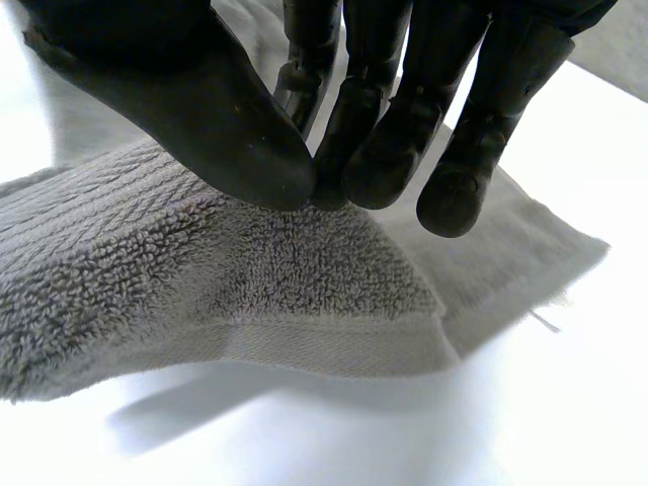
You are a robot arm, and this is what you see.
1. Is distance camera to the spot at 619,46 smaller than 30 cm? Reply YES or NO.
NO
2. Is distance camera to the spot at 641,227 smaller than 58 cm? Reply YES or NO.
YES
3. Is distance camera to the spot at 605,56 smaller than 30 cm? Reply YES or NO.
NO
